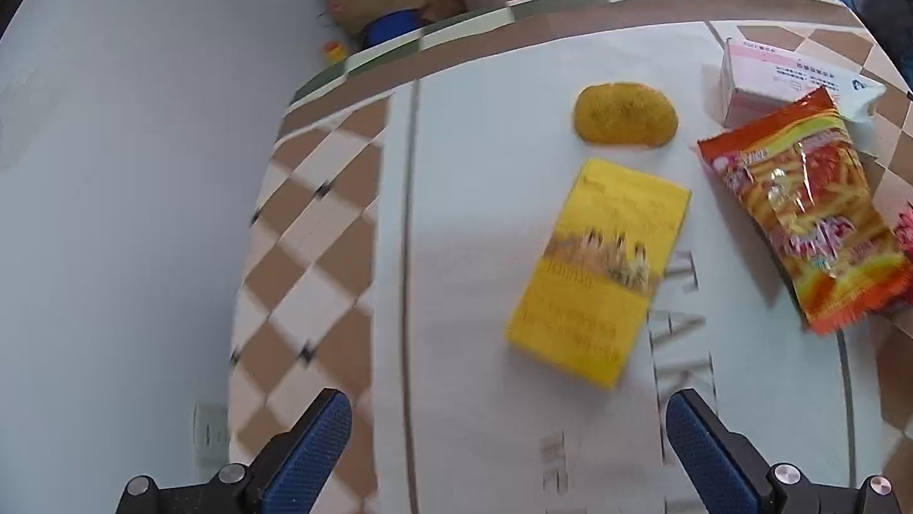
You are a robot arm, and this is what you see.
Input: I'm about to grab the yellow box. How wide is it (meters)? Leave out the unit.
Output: 0.049
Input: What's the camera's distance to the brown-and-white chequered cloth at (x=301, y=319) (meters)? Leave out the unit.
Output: 0.215
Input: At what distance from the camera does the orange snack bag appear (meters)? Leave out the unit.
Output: 0.135
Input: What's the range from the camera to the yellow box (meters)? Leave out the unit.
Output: 0.159
